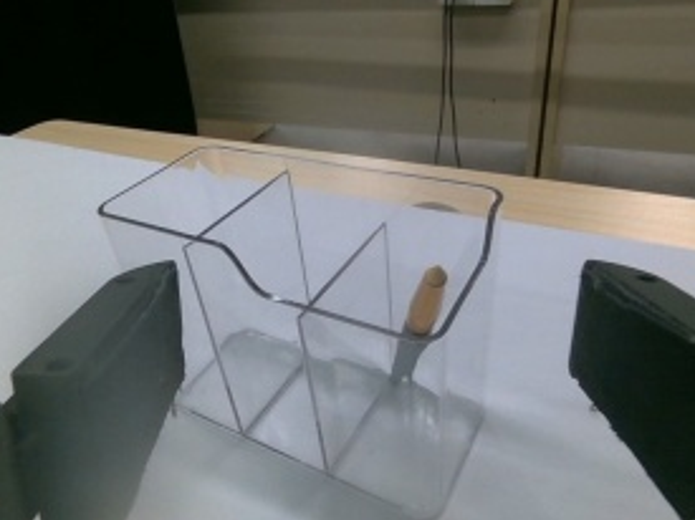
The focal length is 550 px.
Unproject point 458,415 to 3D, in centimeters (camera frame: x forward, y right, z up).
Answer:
(17.8, 3.6, -5.0)

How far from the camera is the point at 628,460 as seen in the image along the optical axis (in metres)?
0.204

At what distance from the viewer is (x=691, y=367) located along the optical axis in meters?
0.072

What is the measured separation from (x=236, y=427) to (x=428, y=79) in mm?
1382

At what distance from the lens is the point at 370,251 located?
19.4 cm

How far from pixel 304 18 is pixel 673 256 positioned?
1439 millimetres

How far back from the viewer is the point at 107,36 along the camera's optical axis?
129.0 centimetres

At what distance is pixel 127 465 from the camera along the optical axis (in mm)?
76

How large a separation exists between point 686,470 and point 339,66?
63.14 inches

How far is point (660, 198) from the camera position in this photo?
0.391 m

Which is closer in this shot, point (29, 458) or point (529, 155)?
point (29, 458)

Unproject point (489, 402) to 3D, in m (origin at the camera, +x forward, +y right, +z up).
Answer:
(0.231, 0.059, -0.060)

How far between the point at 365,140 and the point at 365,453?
1545 millimetres

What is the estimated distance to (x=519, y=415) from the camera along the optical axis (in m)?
0.225

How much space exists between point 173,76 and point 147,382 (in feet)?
4.811

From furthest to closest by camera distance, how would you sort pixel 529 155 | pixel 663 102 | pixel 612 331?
pixel 529 155 → pixel 663 102 → pixel 612 331

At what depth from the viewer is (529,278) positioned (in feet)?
0.974

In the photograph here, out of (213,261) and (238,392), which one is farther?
(238,392)

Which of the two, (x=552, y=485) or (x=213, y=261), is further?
(x=552, y=485)

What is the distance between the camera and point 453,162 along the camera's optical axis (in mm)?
1584

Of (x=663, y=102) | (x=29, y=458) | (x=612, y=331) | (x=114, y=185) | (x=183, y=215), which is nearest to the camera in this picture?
(x=29, y=458)

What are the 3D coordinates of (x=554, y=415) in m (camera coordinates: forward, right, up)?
(0.223, 0.083, -0.063)

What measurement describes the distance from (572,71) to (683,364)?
4.648 ft
